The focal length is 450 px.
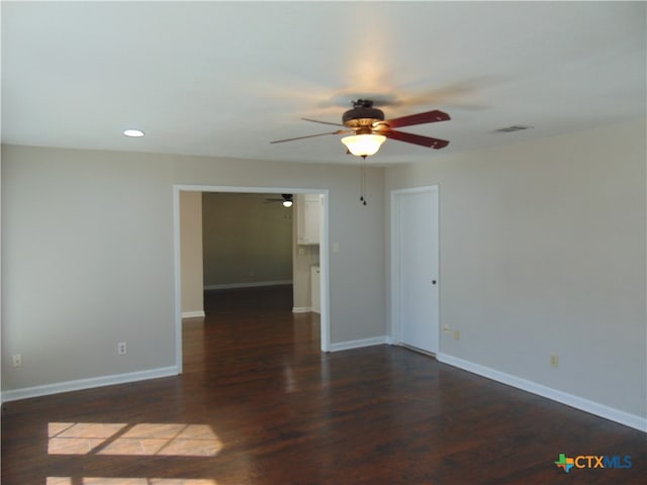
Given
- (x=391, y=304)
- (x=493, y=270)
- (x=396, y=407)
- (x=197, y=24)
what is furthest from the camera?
(x=391, y=304)

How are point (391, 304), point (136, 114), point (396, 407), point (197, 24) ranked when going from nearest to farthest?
point (197, 24) → point (136, 114) → point (396, 407) → point (391, 304)

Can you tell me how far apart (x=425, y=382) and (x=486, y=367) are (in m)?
0.70

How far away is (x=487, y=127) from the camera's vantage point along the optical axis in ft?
11.9

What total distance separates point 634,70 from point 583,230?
1.81 metres

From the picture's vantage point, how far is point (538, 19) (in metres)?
1.76

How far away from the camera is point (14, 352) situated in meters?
4.23

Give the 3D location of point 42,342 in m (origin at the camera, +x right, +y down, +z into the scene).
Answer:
(-2.69, 0.95, 4.35)

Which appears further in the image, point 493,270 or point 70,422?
point 493,270

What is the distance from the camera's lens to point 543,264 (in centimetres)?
418

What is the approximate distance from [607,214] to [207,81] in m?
3.22

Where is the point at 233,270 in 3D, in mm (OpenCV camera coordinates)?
(-2348, 721, 11797)

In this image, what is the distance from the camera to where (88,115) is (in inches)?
125

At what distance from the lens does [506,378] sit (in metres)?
4.53

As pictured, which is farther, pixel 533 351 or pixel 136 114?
pixel 533 351

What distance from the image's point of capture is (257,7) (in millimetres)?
1641

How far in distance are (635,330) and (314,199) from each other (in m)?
5.37

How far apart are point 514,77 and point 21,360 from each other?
4.70m

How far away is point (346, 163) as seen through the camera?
565cm

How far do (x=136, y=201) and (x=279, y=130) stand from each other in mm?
1957

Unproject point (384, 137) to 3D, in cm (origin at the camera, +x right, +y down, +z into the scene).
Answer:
(36, -62, 271)

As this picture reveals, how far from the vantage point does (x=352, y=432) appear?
3480 mm

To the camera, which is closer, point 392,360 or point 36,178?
point 36,178
